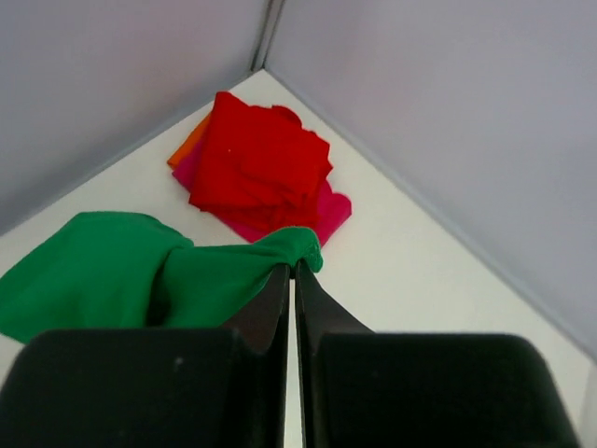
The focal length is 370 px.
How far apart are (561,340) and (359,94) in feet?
2.032

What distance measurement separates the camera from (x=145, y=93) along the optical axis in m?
0.561

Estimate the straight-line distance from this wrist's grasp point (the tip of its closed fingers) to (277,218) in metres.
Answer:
0.392

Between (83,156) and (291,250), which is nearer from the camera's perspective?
(291,250)

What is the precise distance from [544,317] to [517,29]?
1.792 feet

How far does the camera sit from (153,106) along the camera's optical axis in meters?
0.605

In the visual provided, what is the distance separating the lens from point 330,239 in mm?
639

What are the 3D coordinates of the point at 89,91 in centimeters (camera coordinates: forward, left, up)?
(46.4, 26.9, 17.3)

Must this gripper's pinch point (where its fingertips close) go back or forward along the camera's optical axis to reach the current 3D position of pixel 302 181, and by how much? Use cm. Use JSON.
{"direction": "forward", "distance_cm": 38.2}

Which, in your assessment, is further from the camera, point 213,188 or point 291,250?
point 213,188

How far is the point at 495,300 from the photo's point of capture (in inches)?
27.63

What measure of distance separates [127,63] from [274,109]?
9.65 inches

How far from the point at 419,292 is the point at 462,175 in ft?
0.733

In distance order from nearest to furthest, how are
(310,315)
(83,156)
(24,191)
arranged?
(310,315), (24,191), (83,156)

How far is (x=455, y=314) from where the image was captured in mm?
658

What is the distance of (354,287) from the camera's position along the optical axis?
61.5 centimetres

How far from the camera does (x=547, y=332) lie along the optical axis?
0.709 metres

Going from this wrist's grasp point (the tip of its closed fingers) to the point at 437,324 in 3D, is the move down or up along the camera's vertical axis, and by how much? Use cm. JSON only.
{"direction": "down", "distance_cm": 15.3}

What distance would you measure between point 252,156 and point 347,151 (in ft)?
0.847

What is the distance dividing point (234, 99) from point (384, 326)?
1.449ft

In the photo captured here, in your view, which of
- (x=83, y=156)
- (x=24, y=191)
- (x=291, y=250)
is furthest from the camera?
(x=83, y=156)

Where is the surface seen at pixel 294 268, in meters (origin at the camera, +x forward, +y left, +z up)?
(0.144, 0.002, -0.017)

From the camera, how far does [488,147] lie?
1.941 ft

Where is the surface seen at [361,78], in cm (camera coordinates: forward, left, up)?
(65.4, -11.1, 26.3)

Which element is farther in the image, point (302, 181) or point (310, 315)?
point (302, 181)

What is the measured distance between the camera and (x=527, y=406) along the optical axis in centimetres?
3.1

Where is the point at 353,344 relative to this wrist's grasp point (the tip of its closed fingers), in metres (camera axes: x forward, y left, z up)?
(-0.113, -0.009, 0.007)
